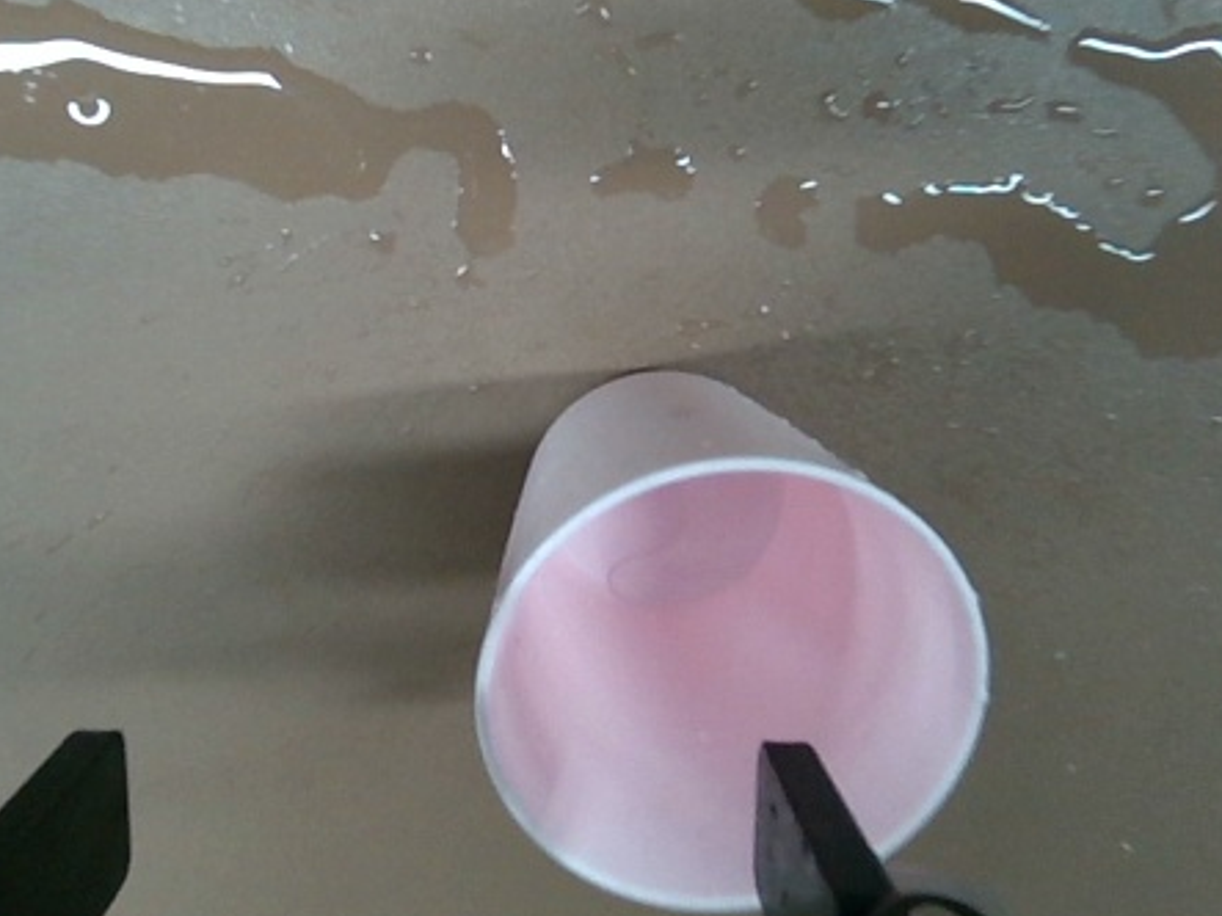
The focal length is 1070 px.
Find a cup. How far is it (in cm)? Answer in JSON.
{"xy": [713, 597], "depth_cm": 24.2}
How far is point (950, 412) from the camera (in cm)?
23.6
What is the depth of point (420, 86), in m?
0.21
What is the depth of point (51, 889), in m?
0.12
